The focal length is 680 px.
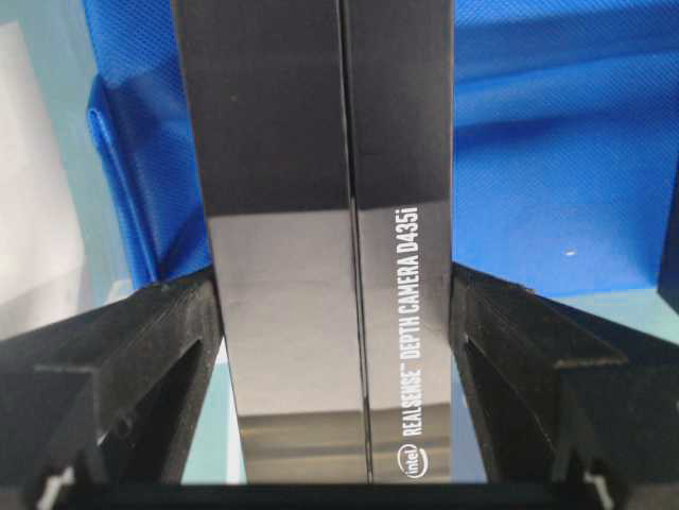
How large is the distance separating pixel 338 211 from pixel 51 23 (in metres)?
0.100

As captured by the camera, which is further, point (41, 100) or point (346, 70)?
point (41, 100)

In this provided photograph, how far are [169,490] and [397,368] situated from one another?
0.084 meters

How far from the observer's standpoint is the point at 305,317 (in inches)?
5.85

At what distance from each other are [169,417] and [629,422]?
0.084 metres

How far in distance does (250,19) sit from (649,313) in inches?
8.12

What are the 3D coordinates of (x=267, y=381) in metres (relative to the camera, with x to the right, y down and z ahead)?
(-0.014, 0.030, 0.156)

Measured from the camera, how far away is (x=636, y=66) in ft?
0.719

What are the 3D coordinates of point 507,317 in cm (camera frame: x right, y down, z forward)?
(3.1, 1.1, 11.6)

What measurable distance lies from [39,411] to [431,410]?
0.095 meters

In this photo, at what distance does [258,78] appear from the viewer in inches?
4.94

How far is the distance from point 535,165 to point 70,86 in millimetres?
150

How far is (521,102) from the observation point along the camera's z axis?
22.2 centimetres

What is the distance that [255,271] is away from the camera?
0.471ft

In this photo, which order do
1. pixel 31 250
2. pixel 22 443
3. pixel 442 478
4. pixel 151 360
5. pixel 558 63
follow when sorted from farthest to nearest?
pixel 558 63 > pixel 442 478 > pixel 31 250 > pixel 151 360 > pixel 22 443

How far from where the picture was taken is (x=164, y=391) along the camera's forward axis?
137 millimetres

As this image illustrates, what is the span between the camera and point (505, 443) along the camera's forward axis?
12.6 centimetres

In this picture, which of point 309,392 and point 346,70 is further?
point 309,392

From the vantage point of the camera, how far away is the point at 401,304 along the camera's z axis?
0.485 ft

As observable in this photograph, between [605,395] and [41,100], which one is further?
[41,100]

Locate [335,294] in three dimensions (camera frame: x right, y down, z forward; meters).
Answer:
(0.001, 0.010, 0.147)

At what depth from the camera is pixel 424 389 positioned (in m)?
0.157

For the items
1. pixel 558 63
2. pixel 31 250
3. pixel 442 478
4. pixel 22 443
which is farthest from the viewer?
pixel 558 63
